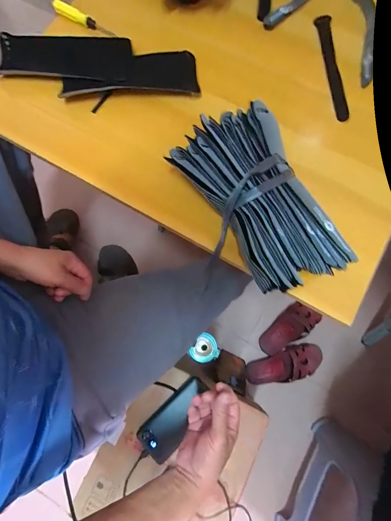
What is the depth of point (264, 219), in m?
0.286
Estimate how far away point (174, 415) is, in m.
0.531
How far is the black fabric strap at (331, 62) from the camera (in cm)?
42.7
